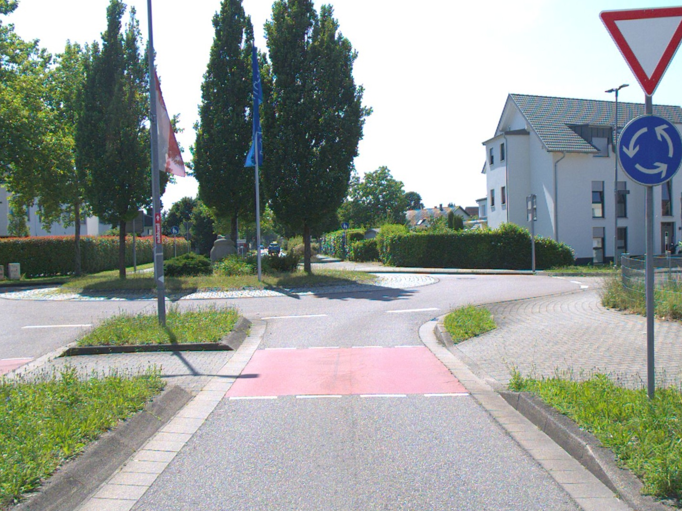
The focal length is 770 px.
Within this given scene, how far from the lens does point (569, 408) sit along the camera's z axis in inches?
262

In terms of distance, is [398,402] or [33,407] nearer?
[33,407]

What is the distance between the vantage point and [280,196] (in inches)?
1106

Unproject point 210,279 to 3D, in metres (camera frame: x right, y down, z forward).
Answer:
(-4.47, 0.79, 26.46)

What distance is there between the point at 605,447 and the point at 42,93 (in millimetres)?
35533

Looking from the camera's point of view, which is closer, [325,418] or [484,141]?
[325,418]

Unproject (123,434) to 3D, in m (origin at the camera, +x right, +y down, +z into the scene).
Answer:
(-1.72, 1.35, 6.12)

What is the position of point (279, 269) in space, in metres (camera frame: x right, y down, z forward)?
(-2.40, 0.54, 30.21)

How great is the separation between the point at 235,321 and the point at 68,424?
944 cm

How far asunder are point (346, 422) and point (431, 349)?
17.3 feet

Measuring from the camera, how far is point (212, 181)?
1335 inches

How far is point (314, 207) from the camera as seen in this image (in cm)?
2764

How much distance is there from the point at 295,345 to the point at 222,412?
17.3 feet

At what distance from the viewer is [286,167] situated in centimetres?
2719

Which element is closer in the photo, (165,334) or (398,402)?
(398,402)

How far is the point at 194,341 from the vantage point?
12575mm

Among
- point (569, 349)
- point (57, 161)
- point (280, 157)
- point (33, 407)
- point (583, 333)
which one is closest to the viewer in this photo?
point (33, 407)

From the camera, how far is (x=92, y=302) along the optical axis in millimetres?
22697

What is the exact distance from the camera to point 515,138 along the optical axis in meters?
51.1

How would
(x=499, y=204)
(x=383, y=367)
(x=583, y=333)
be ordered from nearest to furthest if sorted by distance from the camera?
(x=383, y=367), (x=583, y=333), (x=499, y=204)

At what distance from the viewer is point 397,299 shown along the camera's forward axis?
20.9m

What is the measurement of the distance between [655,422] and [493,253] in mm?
38348

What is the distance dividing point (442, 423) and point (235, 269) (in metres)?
22.1
